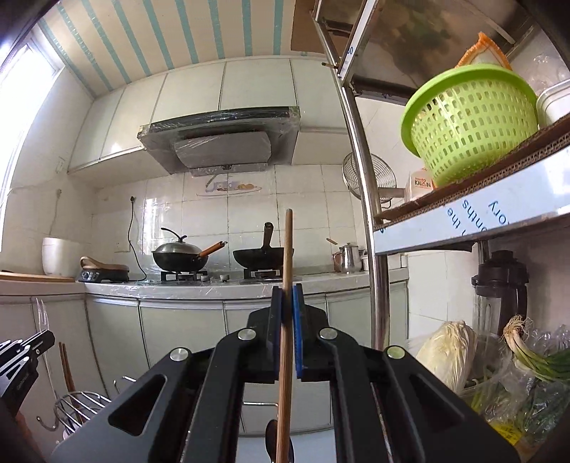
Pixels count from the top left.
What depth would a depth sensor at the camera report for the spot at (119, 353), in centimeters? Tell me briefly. Maybe 70.3 cm.
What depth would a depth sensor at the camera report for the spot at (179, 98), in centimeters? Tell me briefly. Maybe 110.0 cm.
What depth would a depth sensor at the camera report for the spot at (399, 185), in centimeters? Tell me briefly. Maybe 88.9 cm.
